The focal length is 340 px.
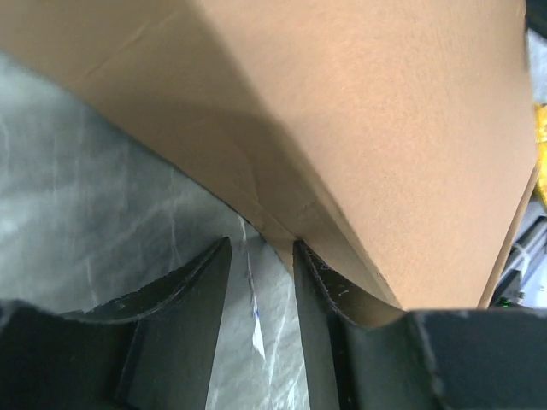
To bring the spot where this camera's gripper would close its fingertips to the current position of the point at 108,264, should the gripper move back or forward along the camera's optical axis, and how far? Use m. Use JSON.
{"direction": "back", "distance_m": 0.028}

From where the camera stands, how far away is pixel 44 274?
108 millimetres

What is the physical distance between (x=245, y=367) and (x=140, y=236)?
94 mm

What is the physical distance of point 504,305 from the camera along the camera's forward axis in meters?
0.45

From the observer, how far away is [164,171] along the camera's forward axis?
0.13m

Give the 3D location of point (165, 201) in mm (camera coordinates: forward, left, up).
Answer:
(131, 42, 2)

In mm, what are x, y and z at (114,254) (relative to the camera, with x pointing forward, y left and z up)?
(122, 58, -17)

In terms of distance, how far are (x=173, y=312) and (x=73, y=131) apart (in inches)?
2.82

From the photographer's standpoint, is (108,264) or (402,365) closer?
(402,365)

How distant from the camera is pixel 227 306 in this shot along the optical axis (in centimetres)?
16.0

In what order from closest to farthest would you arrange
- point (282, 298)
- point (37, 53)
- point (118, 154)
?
1. point (37, 53)
2. point (118, 154)
3. point (282, 298)

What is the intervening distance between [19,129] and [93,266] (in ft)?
0.16

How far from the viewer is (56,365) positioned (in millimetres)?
41

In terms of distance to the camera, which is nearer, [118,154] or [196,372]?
[196,372]

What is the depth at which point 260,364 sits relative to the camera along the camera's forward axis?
0.18 metres

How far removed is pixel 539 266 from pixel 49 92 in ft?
2.51

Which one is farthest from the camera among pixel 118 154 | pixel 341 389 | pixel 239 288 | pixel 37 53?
pixel 239 288

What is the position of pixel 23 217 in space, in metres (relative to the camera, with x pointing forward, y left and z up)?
(0.102, 0.077, -0.003)

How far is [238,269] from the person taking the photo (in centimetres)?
16.0

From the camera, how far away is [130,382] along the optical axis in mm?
59

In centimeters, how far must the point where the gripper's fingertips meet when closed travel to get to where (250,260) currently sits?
1.8

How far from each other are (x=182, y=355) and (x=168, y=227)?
0.06 m

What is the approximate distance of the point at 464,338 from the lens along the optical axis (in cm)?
3.2

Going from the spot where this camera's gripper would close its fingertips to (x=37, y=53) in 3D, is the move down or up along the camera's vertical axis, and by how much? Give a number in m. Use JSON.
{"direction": "up", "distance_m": 0.061}

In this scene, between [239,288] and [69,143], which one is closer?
[69,143]

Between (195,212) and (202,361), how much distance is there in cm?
5.9

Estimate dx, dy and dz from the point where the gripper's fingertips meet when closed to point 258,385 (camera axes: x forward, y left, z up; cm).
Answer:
(3.3, 0.2, -8.0)
